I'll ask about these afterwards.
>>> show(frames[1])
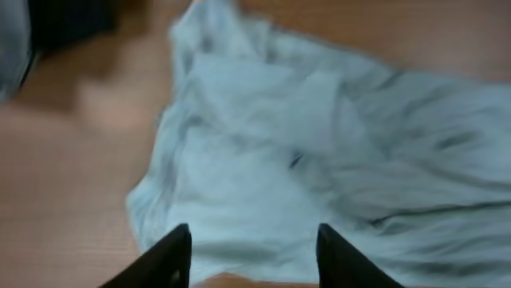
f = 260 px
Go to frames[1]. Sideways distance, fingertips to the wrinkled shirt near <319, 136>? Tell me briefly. Maybe 2.5 inches to the right.
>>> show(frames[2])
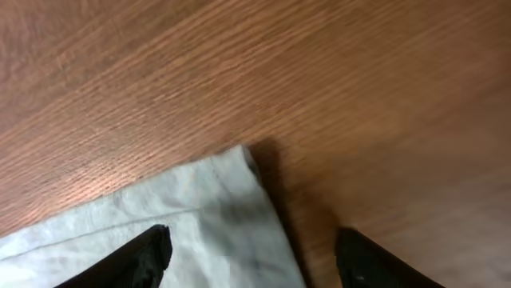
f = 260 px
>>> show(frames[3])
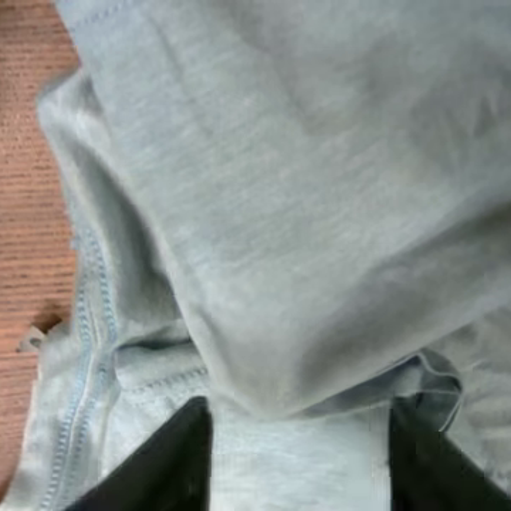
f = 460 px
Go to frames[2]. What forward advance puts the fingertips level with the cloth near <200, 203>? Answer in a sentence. The cloth near <200, 203> is 0.8 inches ahead.
